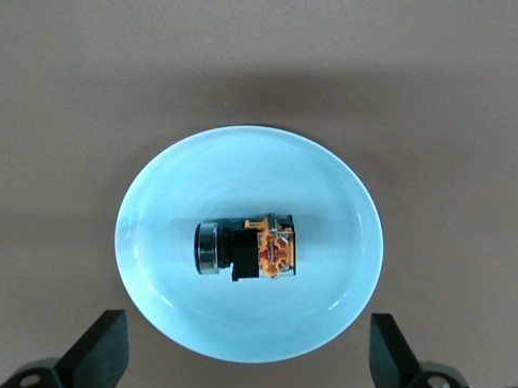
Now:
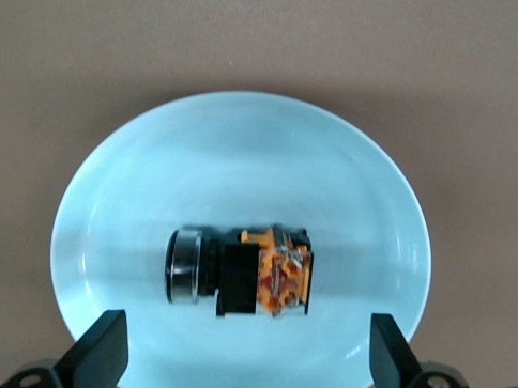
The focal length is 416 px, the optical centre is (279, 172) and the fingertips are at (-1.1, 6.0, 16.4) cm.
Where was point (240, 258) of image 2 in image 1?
[245, 240]
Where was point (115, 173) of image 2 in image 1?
[153, 187]
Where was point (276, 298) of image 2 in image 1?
[273, 265]
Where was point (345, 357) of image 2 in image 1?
[328, 308]
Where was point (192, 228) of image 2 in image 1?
[210, 221]
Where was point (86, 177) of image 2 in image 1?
[134, 193]
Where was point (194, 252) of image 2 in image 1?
[212, 238]
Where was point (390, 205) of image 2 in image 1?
[349, 192]
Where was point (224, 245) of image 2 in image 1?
[233, 231]
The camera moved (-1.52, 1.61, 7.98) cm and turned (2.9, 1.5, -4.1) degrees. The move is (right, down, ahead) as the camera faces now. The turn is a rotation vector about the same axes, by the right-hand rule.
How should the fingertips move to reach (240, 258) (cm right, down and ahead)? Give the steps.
Same point in image 1: (245, 240)
Lens distortion: small
Without the rotation = (245, 240) rotated by (-2.9, -1.5, 4.1) degrees = (228, 259)
Parallax in x = 228 - 240 = -12 px
Pixels from centre = 228 - 279 = -51 px
Depth = (focal length × move right - pixels from centre × move ahead) / parallax = (416 × (-1.52) - (-51) × 7.98) / (-12) = (-632.32 - (-406.98)) / (-12) = -225.34 / (-12) = 18.8 cm
Right of the camera = (x - centre x) × depth / focal length = (240 - 279) × 18.8 / 416 = -1.8 cm
Down from the camera = (y - centre y) × depth / focal length = (258 - 172) × 18.8 / 416 = 3.9 cm
Offset = (right, down, depth) - fingertips = (-1.8, 3.9, 18.8) - (-1.1, 6.0, 16.4) = (-0.7, -2.1, 2.4) cm
If I closed now, would that point be between the fingertips? no
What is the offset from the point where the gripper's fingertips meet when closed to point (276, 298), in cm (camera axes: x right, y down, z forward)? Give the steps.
Same point in image 1: (273, 265)
Lens distortion: small
Without the rotation = (273, 265) rotated by (-2.9, -1.5, 4.1) degrees = (254, 286)
Parallax in x = 254 - 276 = -22 px
Pixels from centre = 254 - 279 = -25 px
Depth = (focal length × move right - pixels from centre × move ahead) / parallax = (416 × (-1.52) - (-25) × 7.98) / (-22) = (-632.32 - (-199.5)) / (-22) = -432.82 / (-22) = 19.7 cm
Right of the camera = (x - centre x) × depth / focal length = (276 - 279) × 19.7 / 416 = -0.1 cm
Down from the camera = (y - centre y) × depth / focal length = (298 - 172) × 19.7 / 416 = 6.0 cm
Offset = (right, down, depth) - fingertips = (-0.1, 6.0, 19.7) - (-1.1, 6.0, 16.4) = (1.0, 0.0, 3.3) cm
If I closed now, would that point be between the fingertips? no
